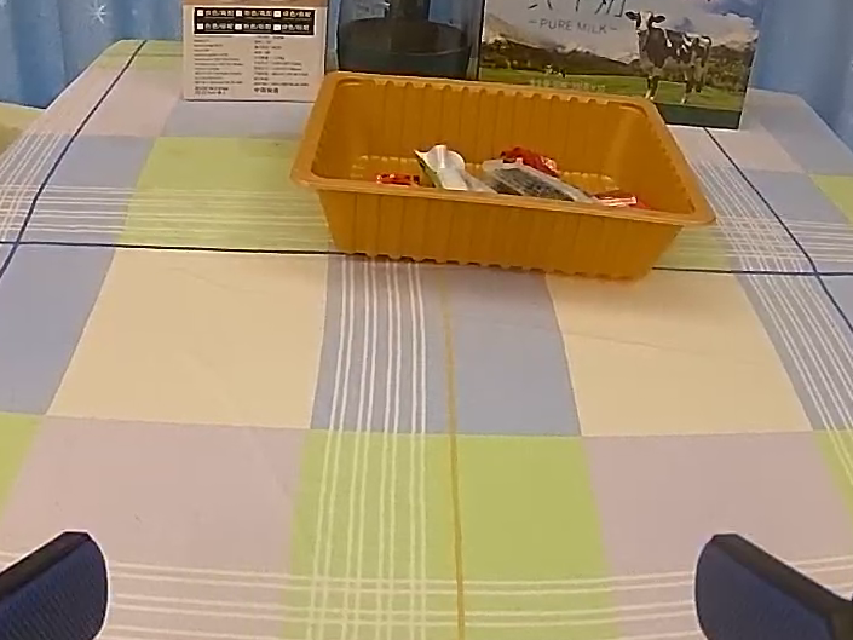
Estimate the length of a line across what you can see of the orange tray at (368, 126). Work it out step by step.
Physical span ≈ 27.0 cm
Opposite edges: (297, 156), (702, 194)
Span in the image = √((702 - 297)² + (194 - 156)²) = 407 px
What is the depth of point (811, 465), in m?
0.471
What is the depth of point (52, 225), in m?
0.618
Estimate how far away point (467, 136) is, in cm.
72.2
